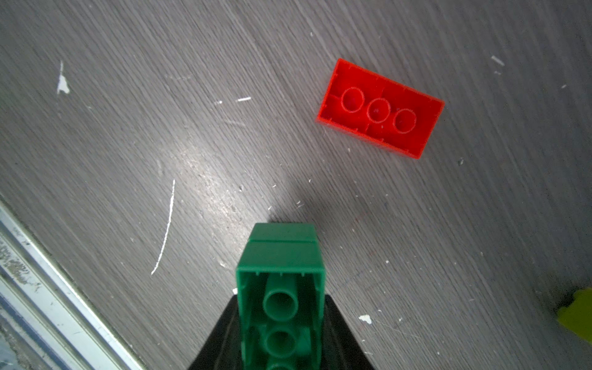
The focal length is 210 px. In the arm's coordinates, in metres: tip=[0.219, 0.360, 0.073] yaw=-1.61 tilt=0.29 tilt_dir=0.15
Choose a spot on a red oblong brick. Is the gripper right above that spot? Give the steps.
Red oblong brick: at (381, 108)
Where the gripper would land: (287, 304)
Gap right in the image ≈ 0.051 m
Gap up in the image ≈ 0.088 m
Image right, in the arm's axes = (cos(yaw), sin(yaw)) = (cos(-1.61), sin(-1.61)) = (-0.039, -0.999)
Image up, in the arm's axes = (-sin(yaw), cos(yaw)) = (0.999, -0.039)
Move = gap right × image right + gap up × image up = 0.051 × (-0.039, -0.999) + 0.088 × (0.999, -0.039) = (0.086, -0.054) m
New position = tip + move = (0.219, 0.360) + (0.086, -0.054) = (0.305, 0.306) m
Distance to move = √(0.086² + (-0.054)²) = 0.102 m
Lined up (within 0.02 m)? 0.102 ≥ 0.02, so no
